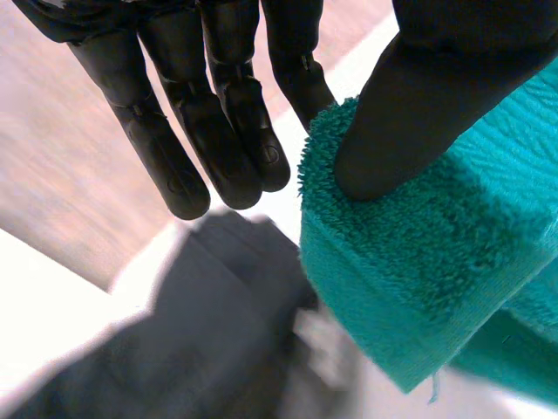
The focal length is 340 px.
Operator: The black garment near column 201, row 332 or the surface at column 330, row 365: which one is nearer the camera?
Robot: The surface at column 330, row 365
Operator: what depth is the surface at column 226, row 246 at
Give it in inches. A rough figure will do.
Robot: 13 inches
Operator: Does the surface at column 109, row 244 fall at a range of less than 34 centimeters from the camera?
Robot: No
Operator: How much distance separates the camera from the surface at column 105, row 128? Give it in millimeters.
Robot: 548 millimeters
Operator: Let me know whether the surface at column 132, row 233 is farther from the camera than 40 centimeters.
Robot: Yes
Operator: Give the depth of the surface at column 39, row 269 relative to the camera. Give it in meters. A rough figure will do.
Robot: 0.55 meters
